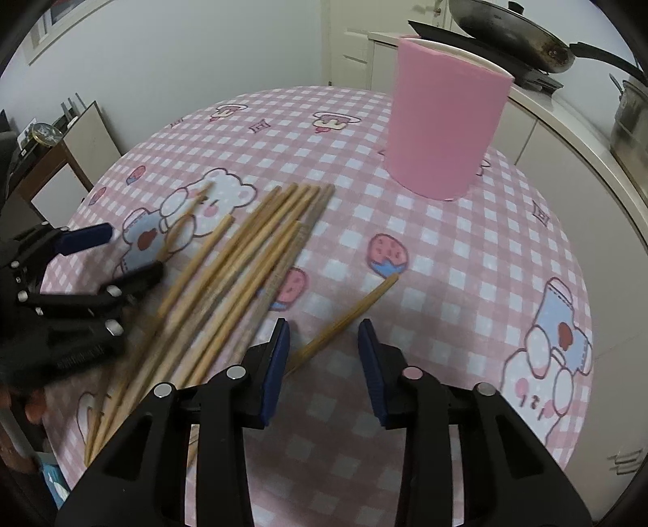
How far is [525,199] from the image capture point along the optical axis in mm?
176

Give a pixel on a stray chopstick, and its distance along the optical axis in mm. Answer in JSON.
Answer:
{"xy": [348, 314], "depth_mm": 130}

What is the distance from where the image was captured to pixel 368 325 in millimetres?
112

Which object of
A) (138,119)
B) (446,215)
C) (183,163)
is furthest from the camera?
(138,119)

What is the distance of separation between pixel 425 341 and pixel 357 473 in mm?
78

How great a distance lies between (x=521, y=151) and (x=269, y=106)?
1.215 ft

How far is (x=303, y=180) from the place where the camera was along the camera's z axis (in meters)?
0.186

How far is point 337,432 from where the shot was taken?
0.329 feet

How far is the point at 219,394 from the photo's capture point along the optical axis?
6.5 cm

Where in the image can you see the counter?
(586,148)

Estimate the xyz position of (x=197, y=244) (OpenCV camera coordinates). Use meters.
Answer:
(-0.086, -0.014, 0.159)

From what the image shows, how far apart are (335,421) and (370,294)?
70mm

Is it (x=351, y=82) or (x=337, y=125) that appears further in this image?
(x=351, y=82)

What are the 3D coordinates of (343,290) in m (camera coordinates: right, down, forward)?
(0.012, 0.014, 0.139)

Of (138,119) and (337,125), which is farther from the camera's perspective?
(138,119)

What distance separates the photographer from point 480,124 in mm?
113

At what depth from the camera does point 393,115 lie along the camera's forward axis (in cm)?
15.2

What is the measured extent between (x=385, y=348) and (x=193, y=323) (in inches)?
4.09

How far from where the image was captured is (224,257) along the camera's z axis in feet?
0.487
